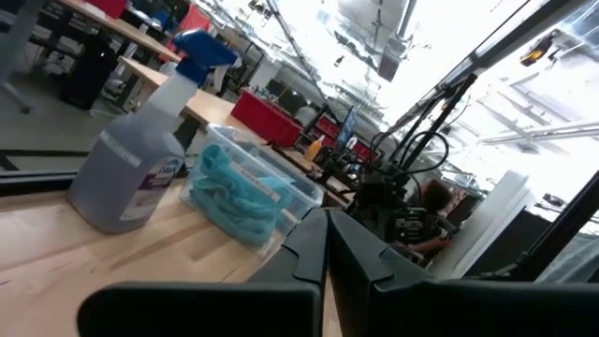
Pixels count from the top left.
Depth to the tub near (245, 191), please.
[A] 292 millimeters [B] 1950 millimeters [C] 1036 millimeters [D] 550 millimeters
D

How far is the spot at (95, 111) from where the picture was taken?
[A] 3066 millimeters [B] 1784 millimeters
A

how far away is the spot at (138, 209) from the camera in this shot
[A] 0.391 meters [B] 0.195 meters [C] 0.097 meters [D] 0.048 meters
A

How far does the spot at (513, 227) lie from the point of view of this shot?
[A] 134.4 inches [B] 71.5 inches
A

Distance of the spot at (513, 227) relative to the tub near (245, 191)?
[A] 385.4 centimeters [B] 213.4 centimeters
A

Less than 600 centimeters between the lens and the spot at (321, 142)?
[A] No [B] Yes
B

